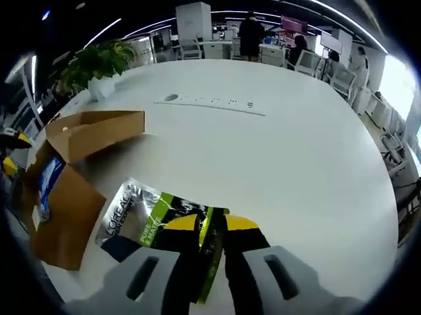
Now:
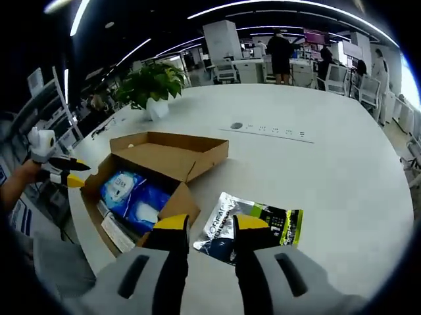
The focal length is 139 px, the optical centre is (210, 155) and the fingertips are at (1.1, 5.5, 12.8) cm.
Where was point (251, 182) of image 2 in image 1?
[164, 162]
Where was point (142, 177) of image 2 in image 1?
[59, 162]
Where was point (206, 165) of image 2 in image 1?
[99, 141]
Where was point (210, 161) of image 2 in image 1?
[109, 137]
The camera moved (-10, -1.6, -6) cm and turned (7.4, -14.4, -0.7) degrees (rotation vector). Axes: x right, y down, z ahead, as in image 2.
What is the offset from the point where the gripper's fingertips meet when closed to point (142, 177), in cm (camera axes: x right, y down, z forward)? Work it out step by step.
In image 1: (59, 162)
Lens distortion: too large to triangulate
Estimated depth ≈ 26.4 cm
Right of the camera ≈ -14.4 cm
Down from the camera ≈ 4.7 cm
Offset = (right, down, depth) - fingertips = (-14.4, 4.7, 26.4) - (1.1, 5.5, 12.8) = (-15.5, -0.8, 13.6) cm
Would closing now pinch that exact spot? no
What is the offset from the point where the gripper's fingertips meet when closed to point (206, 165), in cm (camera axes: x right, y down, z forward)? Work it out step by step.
In image 1: (99, 141)
Lens distortion: too large to triangulate
Estimated depth ≈ 23.1 cm
Right of the camera = (x - centre x) * depth / focal length = (206 - 210) * 23.1 / 139 = -0.7 cm
Down from the camera = (y - centre y) * depth / focal length = (165 - 155) * 23.1 / 139 = 1.7 cm
Offset = (right, down, depth) - fingertips = (-0.7, 1.7, 23.1) - (1.1, 5.5, 12.8) = (-1.8, -3.8, 10.3) cm
Would closing now pinch that exact spot? no
